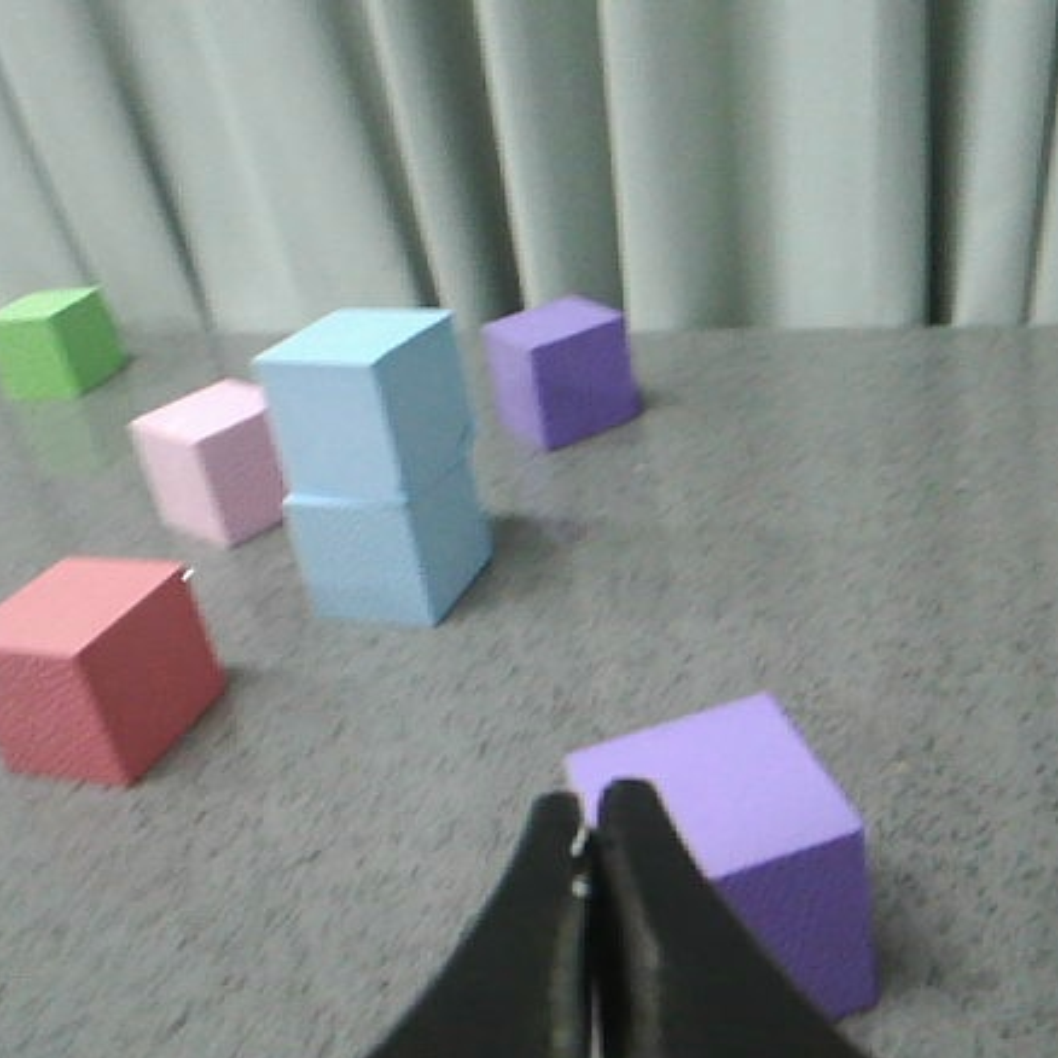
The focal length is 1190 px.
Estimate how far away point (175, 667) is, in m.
0.464
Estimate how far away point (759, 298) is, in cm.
78.8
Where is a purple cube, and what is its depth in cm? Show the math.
Position in the image: (556, 356)
Edge pixels: (548, 306), (576, 441)
Size in pixels = sqrt((576 - 548)^2 + (441 - 306)^2) = 138 px
Physical size ≈ 7.7 cm
Depth = focal length * physical size / size in pixels = 1190 * 7.7 / 138 = 66.4 cm
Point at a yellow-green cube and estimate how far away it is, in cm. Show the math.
Position in the image: (51, 344)
Edge pixels: (31, 293), (74, 395)
Size in pixels = sqrt((74 - 31)^2 + (395 - 293)^2) = 111 px
Physical size ≈ 8.0 cm
Depth = focal length * physical size / size in pixels = 1190 * 8.0 / 111 = 85.8 cm
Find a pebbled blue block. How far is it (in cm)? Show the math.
Position in the image: (363, 387)
Edge pixels: (273, 427), (465, 381)
Size in pixels = sqrt((465 - 273)^2 + (427 - 381)^2) = 197 px
Physical size ≈ 8.2 cm
Depth = focal length * physical size / size in pixels = 1190 * 8.2 / 197 = 49.5 cm
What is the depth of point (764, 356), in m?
0.721
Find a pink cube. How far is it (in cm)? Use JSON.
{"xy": [201, 448], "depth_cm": 58.1}
